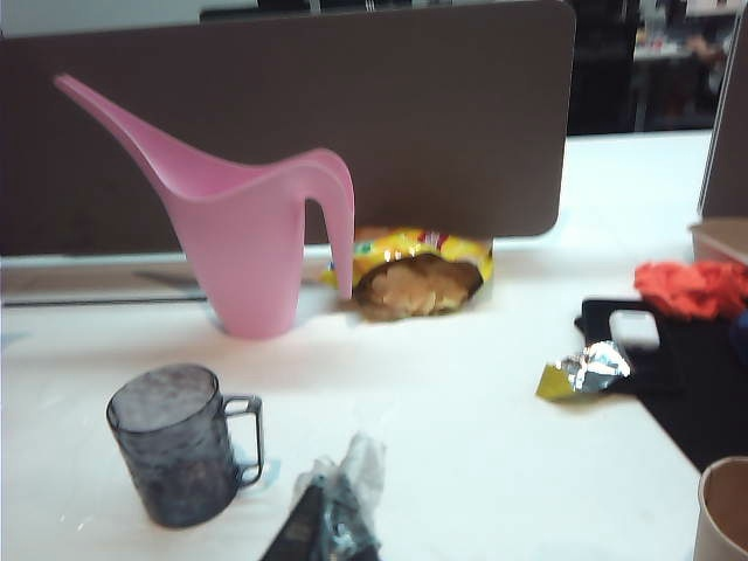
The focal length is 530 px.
**Question:** Is the tool tip left of the cup?
**Answer:** no

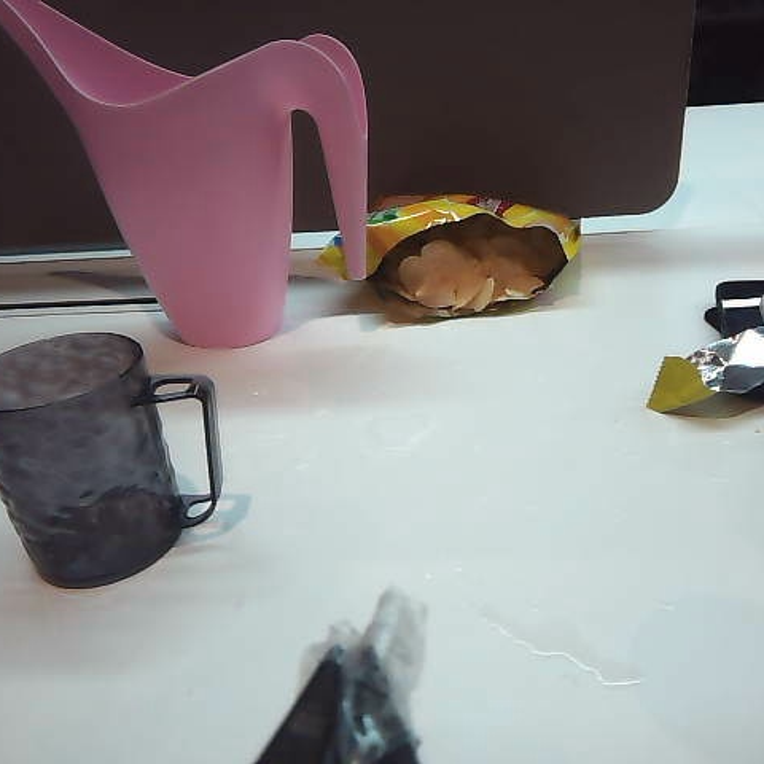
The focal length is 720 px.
**Question:** Is the tool tip left of the cup?
**Answer:** no

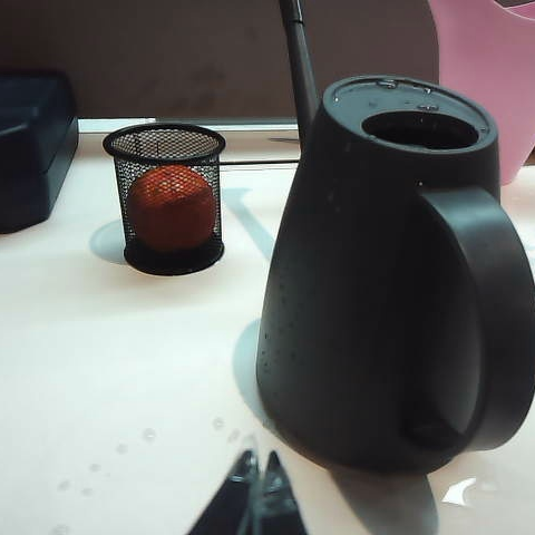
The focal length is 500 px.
**Question:** Is the tool tip left of the dark case at x=2, y=152?
**Answer:** no

